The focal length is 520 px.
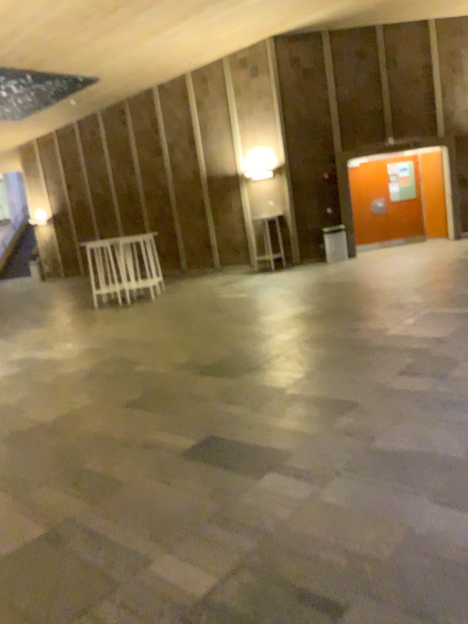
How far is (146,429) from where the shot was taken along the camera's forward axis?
3324 millimetres

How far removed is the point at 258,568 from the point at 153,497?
0.78 meters

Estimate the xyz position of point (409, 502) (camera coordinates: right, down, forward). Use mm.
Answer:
(714, 796, 2117)

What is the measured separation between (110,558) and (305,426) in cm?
136

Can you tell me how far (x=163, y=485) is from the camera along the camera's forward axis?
2.58m

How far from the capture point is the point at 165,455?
2.90 meters

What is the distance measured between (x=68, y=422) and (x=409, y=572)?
2625 millimetres

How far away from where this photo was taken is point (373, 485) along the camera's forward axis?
2.28 metres

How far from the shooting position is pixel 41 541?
2.24m

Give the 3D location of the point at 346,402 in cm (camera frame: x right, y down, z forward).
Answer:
(71, 61, 329)

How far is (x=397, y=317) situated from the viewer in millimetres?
4984

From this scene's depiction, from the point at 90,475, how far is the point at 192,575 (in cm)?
114

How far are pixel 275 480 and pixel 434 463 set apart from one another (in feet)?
2.40

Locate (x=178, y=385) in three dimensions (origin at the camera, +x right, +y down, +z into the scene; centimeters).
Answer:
(-43, 63, 413)

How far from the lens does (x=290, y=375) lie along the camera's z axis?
401 centimetres

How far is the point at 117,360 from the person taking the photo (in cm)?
493

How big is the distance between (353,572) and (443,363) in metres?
2.29

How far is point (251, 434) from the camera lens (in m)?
3.02
